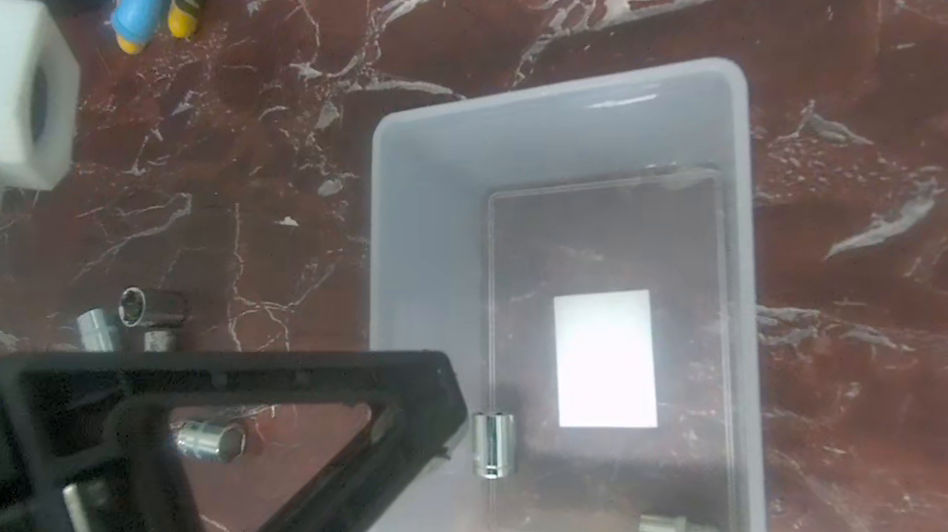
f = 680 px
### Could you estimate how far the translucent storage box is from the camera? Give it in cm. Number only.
25.8

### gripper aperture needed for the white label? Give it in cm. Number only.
3.5

